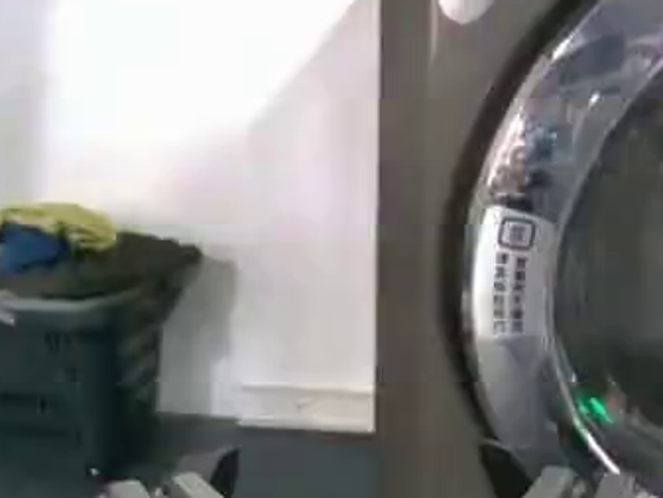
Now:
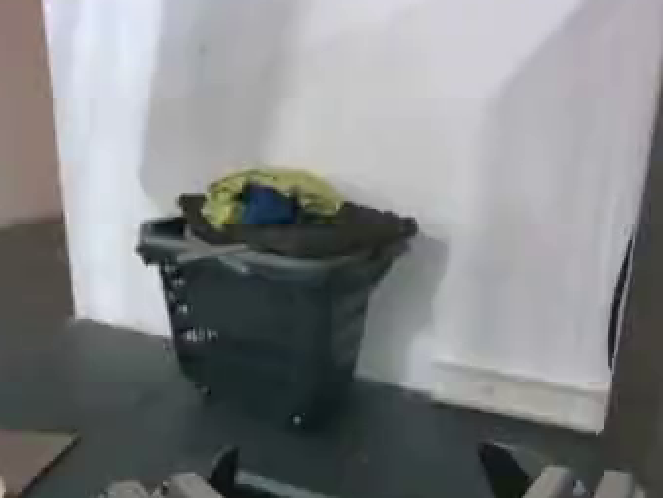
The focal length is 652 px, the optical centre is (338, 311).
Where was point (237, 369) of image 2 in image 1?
[18, 426]
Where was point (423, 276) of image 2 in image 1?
[216, 301]
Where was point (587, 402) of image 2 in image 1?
hidden
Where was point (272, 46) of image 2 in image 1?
[22, 70]
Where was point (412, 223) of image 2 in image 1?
[193, 250]
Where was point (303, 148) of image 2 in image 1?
[72, 179]
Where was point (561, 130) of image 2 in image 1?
[331, 147]
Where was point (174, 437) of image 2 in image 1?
out of view
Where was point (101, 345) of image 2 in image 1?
out of view
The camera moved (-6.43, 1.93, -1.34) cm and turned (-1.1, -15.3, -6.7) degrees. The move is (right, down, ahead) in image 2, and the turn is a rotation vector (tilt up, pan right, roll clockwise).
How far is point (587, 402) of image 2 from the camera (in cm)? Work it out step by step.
Same point in image 1: hidden, so can't triangulate
Estimated depth: about 129.1 cm
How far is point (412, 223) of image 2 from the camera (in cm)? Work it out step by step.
Same point in image 1: (193, 250)
Lens distortion: small
Corrected for the turn = (193, 250) rotated by (1.1, 15.3, 6.7) degrees = (378, 233)
Disparity in x = 378 - 412 = -34 px
Pixels from centre = 378 - 338 = 40 px
Depth = (focal length * move right - pixels from centre * move ahead) / disparity = (652 * (-6.43) - 40 * (-1.34)) / (-34) = (-4192.36 - (-53.6)) / (-34) = -4138.76 / (-34) = 121.7 cm
